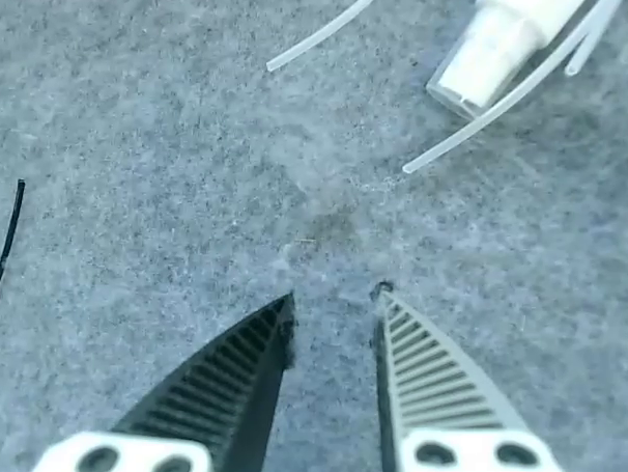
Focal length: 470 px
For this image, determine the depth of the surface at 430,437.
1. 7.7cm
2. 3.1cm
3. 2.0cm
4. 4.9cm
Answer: 1. 7.7cm
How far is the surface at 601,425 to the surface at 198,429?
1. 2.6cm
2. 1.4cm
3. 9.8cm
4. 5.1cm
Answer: 3. 9.8cm
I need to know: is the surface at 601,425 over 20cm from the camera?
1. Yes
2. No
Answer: 2. No
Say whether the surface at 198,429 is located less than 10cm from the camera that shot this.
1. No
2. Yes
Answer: 2. Yes
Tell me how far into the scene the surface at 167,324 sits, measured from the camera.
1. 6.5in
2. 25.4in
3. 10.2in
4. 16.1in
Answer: 1. 6.5in
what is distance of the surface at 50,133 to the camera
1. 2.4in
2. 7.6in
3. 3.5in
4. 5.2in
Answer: 2. 7.6in
